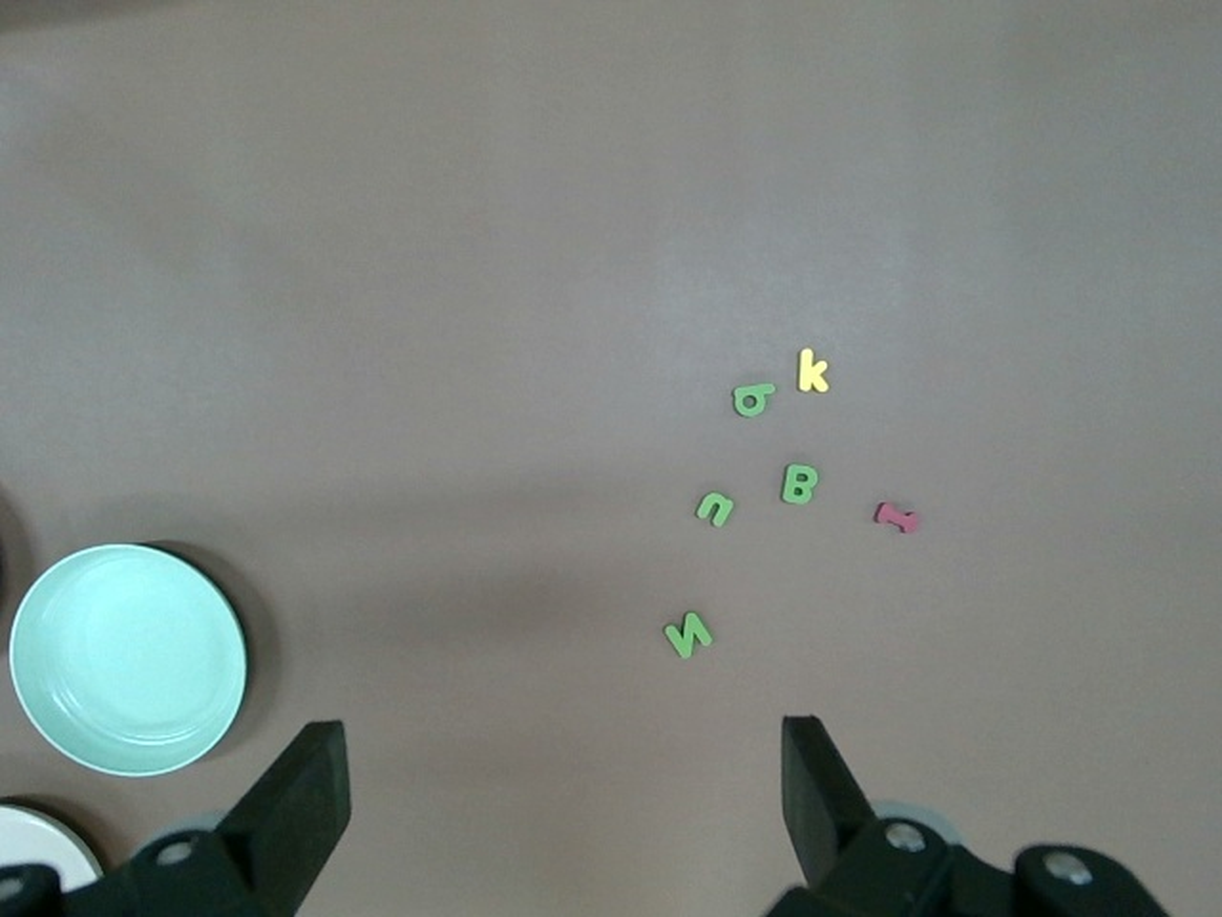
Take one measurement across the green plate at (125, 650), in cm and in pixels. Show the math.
Actual size ~ 19.6 cm
Edges: (127, 545), (127, 774)
Apparent size = 774 - 545 = 229 px
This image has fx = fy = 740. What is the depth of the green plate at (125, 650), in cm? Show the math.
Distance = focal length * actual size / apparent size = 740 * 19.6 / 229 = 63.3 cm
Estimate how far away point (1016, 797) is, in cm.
62.4
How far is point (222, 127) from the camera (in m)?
0.59
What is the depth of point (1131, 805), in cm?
62.1
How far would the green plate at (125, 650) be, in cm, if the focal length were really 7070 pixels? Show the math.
Distance = focal length * actual size / apparent size = 7070 * 19.6 / 229 = 605.1 cm
